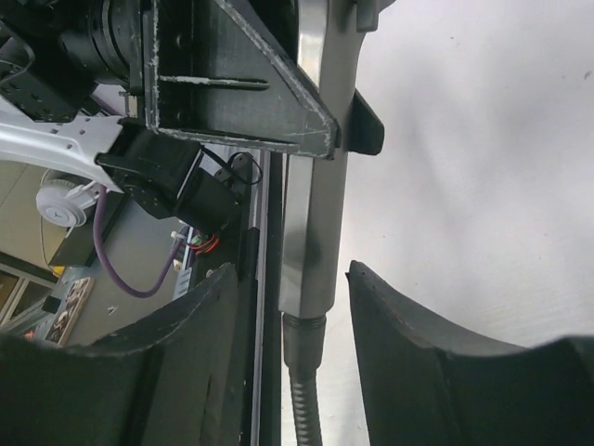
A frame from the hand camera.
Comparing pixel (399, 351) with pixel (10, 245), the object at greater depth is pixel (10, 245).
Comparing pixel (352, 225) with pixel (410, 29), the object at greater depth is pixel (410, 29).
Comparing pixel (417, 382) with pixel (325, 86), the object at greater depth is pixel (325, 86).
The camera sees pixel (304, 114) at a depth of 13 centimeters.
